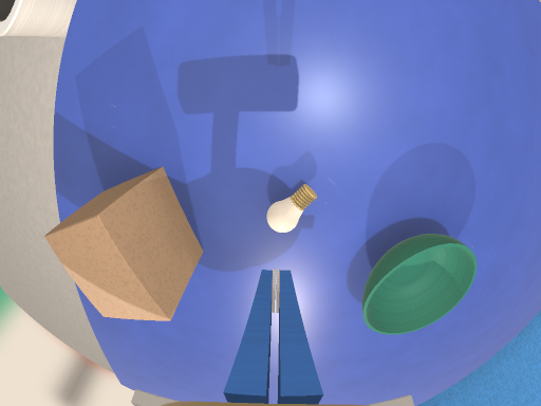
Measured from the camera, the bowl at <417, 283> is 8.2 inches away.
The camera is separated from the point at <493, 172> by 6.1 inches.
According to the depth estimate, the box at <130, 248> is 4.9 inches from the camera.
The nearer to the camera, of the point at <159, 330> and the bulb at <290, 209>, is the bulb at <290, 209>.
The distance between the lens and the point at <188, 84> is 5.9 inches.
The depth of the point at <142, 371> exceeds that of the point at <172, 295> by 10.3 inches.
